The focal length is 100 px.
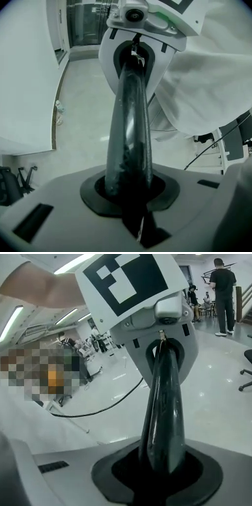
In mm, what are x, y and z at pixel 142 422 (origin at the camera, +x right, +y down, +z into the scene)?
(183, 533, 1166)

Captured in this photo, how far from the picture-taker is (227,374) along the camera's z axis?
956mm

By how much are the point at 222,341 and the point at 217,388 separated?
4.465 ft

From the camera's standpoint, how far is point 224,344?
4.320 ft

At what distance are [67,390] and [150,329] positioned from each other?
12.943ft

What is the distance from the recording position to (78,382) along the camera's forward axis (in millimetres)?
3442

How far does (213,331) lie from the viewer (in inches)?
68.15

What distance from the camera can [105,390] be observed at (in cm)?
222.1

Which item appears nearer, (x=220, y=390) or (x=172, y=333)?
(x=172, y=333)

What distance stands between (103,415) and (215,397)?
1.707 m

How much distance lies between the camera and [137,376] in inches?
82.31

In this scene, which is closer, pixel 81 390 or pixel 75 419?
pixel 75 419

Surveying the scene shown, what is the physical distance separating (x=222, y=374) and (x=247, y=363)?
58.9cm

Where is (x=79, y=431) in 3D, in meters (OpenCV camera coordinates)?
(-0.845, 0.852, 1.614)

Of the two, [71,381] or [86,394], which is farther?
[71,381]

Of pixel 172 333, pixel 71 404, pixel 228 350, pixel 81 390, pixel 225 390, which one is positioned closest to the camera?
pixel 172 333

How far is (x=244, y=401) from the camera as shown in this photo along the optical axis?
0.562 m

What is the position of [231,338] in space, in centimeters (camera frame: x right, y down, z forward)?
(204.1, -94.8, 116.6)

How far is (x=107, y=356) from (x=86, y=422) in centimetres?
340.1

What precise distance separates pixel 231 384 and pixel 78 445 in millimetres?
2454

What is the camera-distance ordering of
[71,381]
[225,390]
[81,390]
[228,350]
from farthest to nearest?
[71,381] > [81,390] > [228,350] > [225,390]

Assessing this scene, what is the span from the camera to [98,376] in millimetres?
3109

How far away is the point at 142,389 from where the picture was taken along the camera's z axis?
166.2cm
